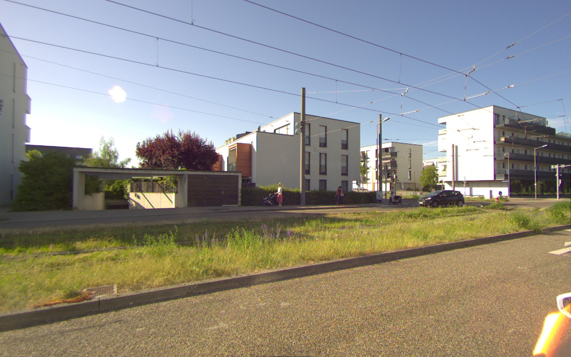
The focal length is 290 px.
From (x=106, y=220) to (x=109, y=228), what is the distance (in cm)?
304

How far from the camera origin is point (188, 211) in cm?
1773

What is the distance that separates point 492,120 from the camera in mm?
54306

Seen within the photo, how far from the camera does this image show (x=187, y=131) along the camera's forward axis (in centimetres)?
2957

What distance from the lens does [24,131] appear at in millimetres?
28075

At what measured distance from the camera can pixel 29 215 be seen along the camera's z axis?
46.5 feet

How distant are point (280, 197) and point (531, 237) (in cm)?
1679

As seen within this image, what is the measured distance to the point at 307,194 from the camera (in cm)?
2637

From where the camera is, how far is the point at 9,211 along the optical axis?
599 inches

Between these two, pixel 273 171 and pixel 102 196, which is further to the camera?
pixel 102 196

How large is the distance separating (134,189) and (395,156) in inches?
2564

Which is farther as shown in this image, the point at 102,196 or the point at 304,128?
the point at 102,196

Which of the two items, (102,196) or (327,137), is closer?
(327,137)

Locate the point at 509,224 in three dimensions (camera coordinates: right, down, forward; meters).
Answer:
(7.23, 1.36, 9.55)

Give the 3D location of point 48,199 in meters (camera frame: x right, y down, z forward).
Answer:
(-14.69, 1.13, 17.99)

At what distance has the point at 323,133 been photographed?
3254cm

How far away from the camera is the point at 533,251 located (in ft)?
21.6

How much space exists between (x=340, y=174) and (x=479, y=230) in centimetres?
2572

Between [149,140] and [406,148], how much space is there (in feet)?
220

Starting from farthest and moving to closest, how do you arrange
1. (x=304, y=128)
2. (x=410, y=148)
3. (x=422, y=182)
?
(x=410, y=148), (x=422, y=182), (x=304, y=128)

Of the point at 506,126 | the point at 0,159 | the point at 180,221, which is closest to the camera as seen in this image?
the point at 180,221

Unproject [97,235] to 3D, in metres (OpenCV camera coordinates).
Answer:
(-5.23, 1.46, 8.08)

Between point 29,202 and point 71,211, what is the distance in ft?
13.4
